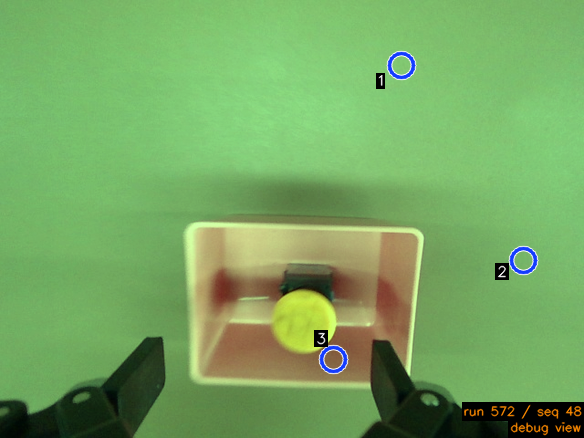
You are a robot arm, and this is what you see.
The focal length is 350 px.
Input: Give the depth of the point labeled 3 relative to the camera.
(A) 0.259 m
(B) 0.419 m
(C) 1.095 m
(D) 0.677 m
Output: (A) 0.259 m
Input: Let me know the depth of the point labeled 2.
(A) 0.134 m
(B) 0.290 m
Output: (B) 0.290 m
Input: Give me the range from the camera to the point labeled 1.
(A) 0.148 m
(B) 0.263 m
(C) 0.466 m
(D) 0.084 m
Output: (B) 0.263 m
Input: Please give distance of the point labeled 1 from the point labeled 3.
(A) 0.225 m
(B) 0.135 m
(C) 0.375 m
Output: (A) 0.225 m
